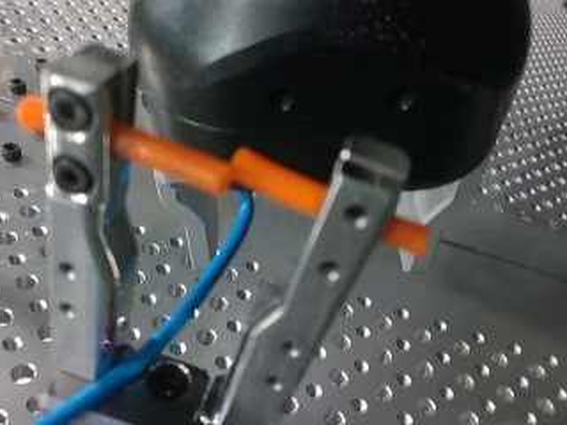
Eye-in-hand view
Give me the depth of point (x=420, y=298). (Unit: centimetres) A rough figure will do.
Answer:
29 centimetres
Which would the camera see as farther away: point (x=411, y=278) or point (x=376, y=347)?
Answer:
Point (x=411, y=278)
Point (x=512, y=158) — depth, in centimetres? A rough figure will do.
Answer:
43 centimetres
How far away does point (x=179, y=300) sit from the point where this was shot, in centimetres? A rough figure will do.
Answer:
24 centimetres
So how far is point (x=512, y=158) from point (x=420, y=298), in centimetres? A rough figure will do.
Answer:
20 centimetres
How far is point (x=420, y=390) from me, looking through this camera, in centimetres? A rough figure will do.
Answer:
24 centimetres
